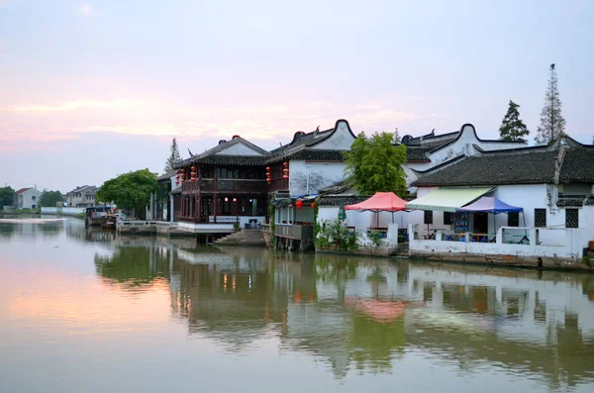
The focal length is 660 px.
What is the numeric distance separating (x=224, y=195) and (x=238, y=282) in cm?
2187

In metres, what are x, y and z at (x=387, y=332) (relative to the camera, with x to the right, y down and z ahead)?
(1.85, 2.77, 13.48)

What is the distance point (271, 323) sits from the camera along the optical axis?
47.3 ft

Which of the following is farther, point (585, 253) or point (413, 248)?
point (413, 248)

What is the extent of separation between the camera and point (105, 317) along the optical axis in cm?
1489

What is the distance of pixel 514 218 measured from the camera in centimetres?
2627

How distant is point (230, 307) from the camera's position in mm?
16375

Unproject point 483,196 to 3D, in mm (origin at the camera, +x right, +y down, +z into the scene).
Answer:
(7631, 0, 26969)

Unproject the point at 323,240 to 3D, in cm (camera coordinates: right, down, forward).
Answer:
(122, 202, 3066)

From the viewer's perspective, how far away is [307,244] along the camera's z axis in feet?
106

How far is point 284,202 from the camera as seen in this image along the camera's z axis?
35.1m

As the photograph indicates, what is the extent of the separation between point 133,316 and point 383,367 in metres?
6.66

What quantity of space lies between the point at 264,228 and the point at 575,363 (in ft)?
91.9

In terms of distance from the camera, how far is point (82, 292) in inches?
748

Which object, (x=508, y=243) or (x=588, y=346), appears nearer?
(x=588, y=346)

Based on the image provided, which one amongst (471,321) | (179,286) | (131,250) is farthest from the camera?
(131,250)

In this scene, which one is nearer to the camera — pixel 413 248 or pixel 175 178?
pixel 413 248

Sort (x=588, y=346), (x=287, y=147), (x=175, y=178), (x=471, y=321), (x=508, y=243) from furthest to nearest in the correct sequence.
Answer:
(x=175, y=178) > (x=287, y=147) > (x=508, y=243) > (x=471, y=321) > (x=588, y=346)

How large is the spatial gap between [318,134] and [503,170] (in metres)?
16.7

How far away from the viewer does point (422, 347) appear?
12172mm

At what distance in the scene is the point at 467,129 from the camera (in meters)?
38.0

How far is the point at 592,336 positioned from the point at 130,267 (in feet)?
59.6

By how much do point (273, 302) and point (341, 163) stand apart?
21164 mm
